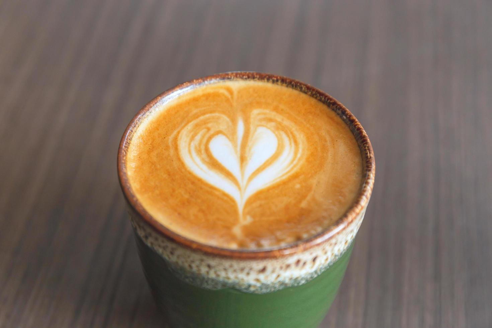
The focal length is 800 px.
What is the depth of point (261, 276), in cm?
24.0
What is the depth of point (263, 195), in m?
0.26
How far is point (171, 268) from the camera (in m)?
0.25
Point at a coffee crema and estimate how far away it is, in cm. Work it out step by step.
Location: (244, 164)
Edge pixels: (128, 159), (360, 170)
Apparent span = sqrt((360 - 128)^2 + (170 - 159)^2) = 232 px
Physical span: about 7.9 cm
Distance from the camera = focal length * physical span / apparent span = 800 * 7.9 / 232 = 27.2 cm
